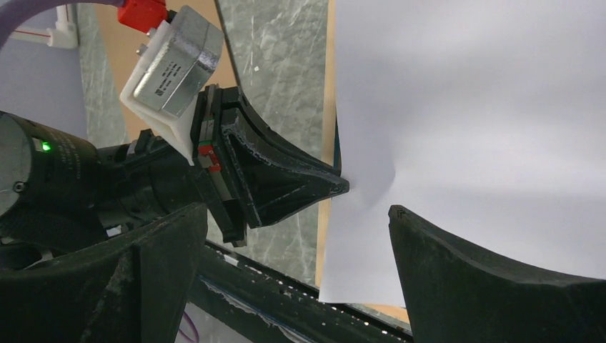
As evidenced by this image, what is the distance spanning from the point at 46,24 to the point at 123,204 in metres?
0.653

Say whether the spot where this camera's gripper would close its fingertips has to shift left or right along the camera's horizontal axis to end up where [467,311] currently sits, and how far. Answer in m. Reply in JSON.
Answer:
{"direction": "right", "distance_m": 0.044}

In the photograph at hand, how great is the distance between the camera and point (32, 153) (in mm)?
140

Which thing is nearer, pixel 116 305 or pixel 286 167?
pixel 116 305

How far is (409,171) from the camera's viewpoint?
28.9cm

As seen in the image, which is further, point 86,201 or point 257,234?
point 257,234

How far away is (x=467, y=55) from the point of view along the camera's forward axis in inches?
9.79

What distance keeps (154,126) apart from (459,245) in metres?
0.147

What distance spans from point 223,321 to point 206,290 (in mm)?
54

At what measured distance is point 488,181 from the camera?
25.3 centimetres

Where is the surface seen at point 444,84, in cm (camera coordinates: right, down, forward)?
(11.5, -7.2, 26.1)

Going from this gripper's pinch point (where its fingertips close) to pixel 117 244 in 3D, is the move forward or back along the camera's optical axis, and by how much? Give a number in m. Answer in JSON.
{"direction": "back", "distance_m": 0.057}

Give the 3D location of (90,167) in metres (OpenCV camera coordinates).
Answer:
(-0.126, -0.001, 0.177)

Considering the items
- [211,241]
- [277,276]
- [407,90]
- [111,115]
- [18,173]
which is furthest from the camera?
[111,115]

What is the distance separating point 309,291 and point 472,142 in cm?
25.3

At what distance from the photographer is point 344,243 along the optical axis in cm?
33.9

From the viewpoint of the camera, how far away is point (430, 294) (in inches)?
3.82

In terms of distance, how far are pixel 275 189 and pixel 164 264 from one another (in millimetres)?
135

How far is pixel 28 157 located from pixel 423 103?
0.270m

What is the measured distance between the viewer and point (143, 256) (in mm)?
91

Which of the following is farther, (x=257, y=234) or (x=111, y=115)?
(x=111, y=115)

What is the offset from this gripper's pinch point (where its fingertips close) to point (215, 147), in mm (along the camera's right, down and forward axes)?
(-47, -31, 25)

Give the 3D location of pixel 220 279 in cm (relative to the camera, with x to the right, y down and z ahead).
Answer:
(-13.7, 16.9, 48.0)

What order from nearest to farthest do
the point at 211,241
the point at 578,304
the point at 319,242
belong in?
the point at 578,304, the point at 319,242, the point at 211,241

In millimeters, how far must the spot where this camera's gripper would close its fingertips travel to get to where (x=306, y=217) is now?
220

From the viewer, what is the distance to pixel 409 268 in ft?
0.382

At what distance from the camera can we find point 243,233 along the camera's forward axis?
0.229 metres
